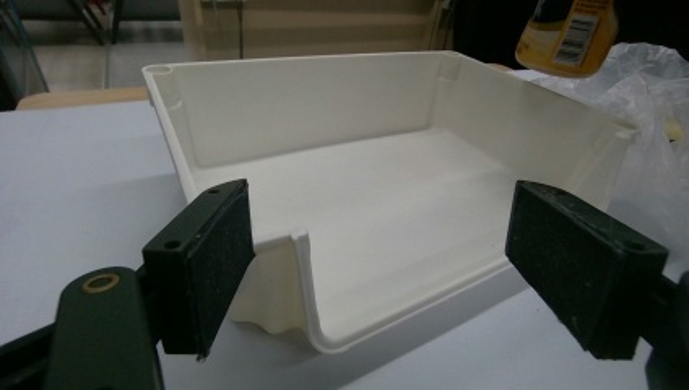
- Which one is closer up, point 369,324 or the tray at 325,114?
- Point 369,324
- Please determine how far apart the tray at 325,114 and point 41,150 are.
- 24.3cm
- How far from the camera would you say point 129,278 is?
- 6.3cm
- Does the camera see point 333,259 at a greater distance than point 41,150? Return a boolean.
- False
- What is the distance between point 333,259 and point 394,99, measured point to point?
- 19.4cm
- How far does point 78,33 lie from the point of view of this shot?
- 277.4cm
